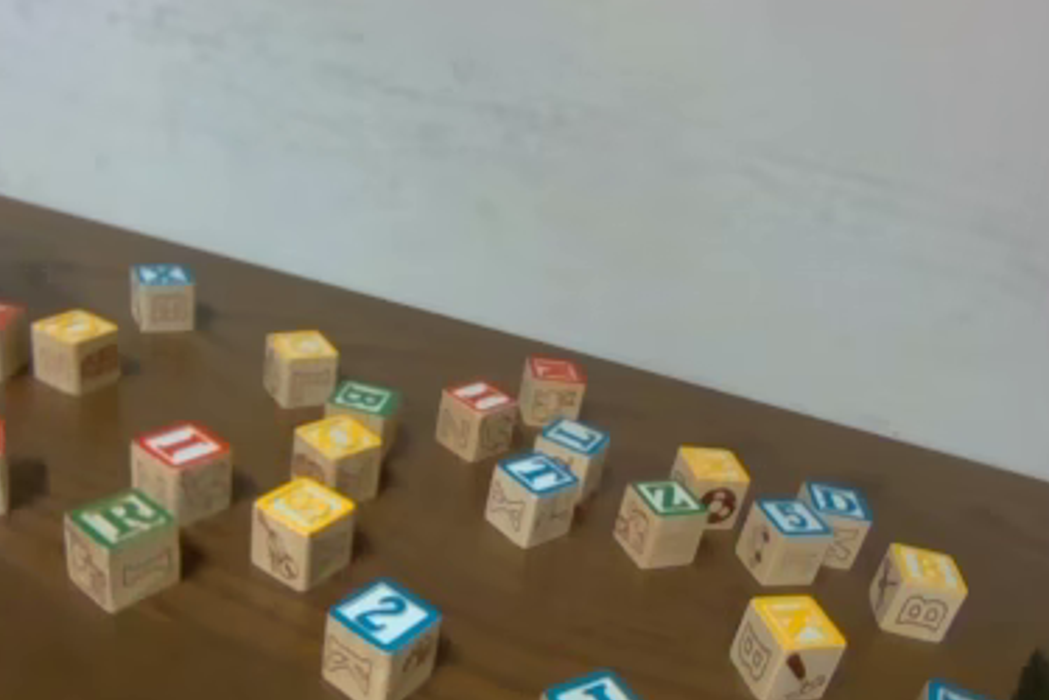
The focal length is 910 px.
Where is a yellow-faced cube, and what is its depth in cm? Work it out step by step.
Pixel: (918, 583)
Edge pixels: (907, 633), (928, 551)
Apparent span = √((928 - 907)² + (633 - 551)²) = 85 px
True span ≈ 3.9 cm
Depth = focal length × true span / apparent span = 910 × 3.9 / 85 = 41.8 cm
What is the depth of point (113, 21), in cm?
59.4
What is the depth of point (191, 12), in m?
0.580
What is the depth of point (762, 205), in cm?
55.4
